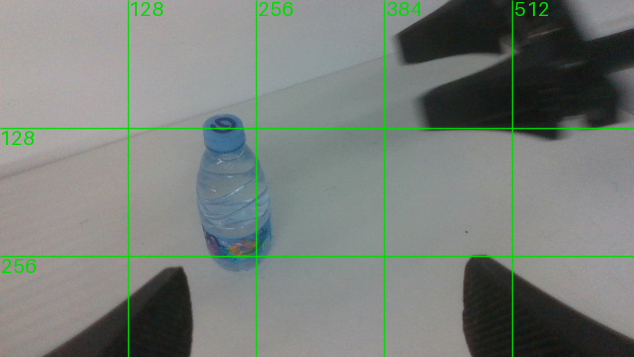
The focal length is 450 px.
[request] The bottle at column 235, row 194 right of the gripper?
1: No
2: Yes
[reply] 1: No
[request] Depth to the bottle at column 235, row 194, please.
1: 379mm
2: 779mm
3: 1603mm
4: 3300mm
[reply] 1: 379mm
